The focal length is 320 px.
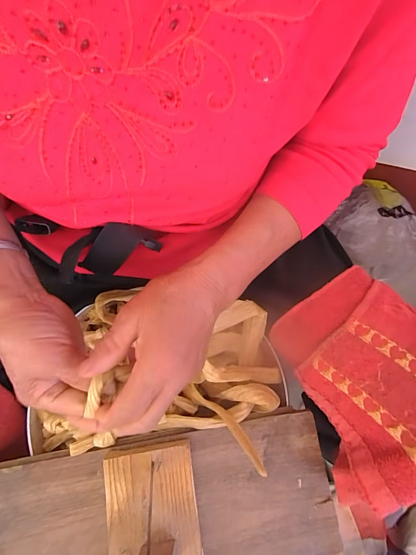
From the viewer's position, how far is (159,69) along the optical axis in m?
0.180

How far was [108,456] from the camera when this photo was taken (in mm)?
320

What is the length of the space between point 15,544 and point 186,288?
0.324 metres

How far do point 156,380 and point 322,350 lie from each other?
0.169 metres

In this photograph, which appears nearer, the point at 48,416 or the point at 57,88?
the point at 57,88

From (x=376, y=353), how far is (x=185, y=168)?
0.727 ft

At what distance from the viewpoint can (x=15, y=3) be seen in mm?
144

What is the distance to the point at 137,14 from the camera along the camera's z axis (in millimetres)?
150

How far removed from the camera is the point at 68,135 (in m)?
0.207

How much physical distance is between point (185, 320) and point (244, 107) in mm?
146

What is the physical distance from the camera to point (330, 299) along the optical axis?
32.1cm

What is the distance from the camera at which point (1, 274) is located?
25.0 centimetres

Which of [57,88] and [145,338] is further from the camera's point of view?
[145,338]

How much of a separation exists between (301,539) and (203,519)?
0.343ft

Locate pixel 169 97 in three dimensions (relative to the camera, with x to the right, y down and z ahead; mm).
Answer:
(-23, -108, 194)

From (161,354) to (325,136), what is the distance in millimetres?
214

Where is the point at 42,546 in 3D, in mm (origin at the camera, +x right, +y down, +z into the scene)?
(-168, 275, 310)

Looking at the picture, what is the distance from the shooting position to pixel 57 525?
12.39 inches

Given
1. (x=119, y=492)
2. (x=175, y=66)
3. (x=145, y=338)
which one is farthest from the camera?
(x=119, y=492)

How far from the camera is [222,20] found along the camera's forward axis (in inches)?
6.20

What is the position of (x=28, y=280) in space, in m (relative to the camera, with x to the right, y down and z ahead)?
(-0.153, 0.004, 0.267)

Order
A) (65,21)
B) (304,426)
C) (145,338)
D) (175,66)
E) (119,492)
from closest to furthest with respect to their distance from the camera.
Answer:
(65,21), (175,66), (145,338), (119,492), (304,426)

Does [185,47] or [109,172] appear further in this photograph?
[109,172]
